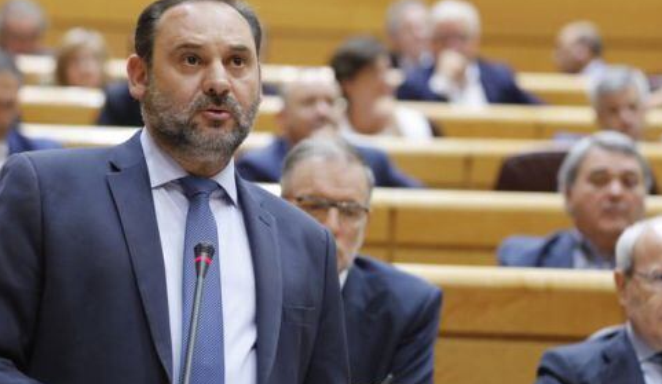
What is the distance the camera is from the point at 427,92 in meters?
12.2

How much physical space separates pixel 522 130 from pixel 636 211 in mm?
4094

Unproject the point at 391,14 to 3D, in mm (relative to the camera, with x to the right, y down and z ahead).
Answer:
(301, -882, 14190)

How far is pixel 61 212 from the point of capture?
299 cm

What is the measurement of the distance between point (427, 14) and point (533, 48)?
2.04 metres

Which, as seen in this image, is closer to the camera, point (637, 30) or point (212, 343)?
point (212, 343)

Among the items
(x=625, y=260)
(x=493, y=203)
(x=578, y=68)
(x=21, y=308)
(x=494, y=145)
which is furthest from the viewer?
(x=578, y=68)

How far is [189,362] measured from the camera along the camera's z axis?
262 centimetres

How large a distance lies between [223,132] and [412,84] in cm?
918

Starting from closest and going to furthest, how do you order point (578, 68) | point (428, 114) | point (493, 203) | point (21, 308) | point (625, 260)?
point (21, 308), point (625, 260), point (493, 203), point (428, 114), point (578, 68)

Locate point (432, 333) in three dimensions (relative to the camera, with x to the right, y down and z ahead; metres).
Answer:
(0.19, 0.27, 5.42)

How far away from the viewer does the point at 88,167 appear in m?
3.11

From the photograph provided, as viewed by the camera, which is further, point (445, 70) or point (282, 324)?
point (445, 70)

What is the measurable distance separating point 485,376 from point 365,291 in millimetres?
715

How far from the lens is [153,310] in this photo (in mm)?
2948

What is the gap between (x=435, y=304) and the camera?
543 centimetres

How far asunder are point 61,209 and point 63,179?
0.07 metres

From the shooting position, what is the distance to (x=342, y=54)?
9.88m

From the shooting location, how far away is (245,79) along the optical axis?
3093 mm

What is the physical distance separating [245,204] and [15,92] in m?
5.82

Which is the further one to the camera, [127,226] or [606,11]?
[606,11]

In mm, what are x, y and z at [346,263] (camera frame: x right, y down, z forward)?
(29, 136, 5431)

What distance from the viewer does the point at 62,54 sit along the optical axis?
1192cm
